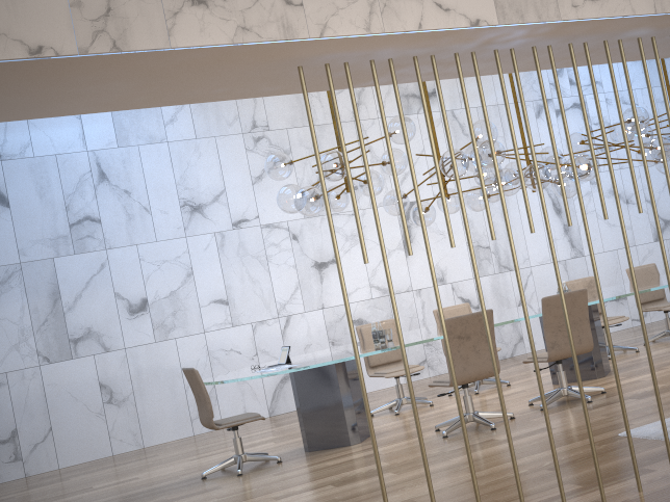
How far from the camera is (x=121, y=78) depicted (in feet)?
14.0

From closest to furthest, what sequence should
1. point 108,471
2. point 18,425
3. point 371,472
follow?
point 371,472, point 108,471, point 18,425

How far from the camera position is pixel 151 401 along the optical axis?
11601mm

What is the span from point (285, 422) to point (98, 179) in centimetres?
381

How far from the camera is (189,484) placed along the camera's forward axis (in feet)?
26.5

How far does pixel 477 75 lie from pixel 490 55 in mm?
444

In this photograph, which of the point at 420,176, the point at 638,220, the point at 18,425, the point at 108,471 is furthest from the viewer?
the point at 638,220

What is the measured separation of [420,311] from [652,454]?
7465 mm

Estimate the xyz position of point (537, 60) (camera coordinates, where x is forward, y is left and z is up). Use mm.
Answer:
(4900, -1085, 1020)

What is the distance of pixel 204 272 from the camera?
12.0 metres

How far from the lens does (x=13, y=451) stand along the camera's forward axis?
11004 mm

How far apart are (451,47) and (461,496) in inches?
105

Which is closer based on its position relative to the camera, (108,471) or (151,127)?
(108,471)

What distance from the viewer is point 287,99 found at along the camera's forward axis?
12.7 meters

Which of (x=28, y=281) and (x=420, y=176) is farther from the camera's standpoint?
(x=420, y=176)

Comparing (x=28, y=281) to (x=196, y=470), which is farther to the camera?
(x=28, y=281)

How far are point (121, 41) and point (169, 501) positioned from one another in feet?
15.2

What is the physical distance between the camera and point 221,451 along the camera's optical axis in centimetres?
977

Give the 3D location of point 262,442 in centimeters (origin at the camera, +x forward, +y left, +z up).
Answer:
(983, 76, -203)

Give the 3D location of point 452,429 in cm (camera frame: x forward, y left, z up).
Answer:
(781, -100, -153)

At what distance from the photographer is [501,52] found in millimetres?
5119

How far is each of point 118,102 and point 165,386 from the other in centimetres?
748

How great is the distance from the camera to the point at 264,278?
12.3 m
